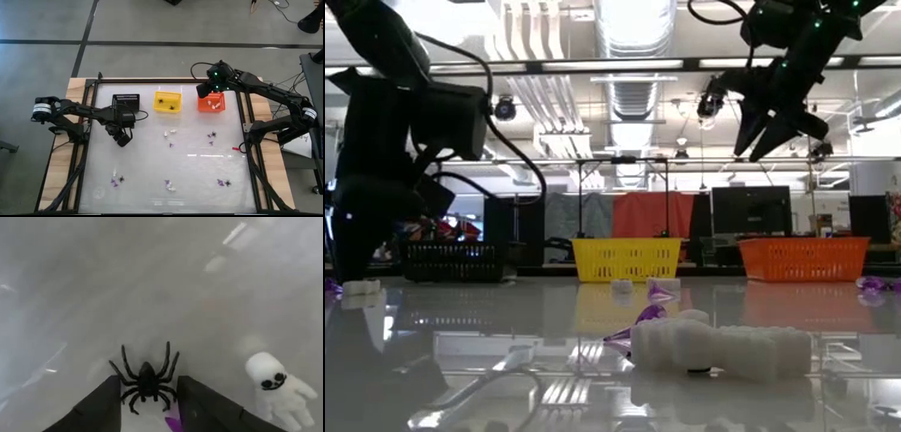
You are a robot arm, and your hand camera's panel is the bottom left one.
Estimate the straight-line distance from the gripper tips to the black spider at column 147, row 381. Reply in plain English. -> That's about 0.3 inches.
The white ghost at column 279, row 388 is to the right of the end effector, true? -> Yes.
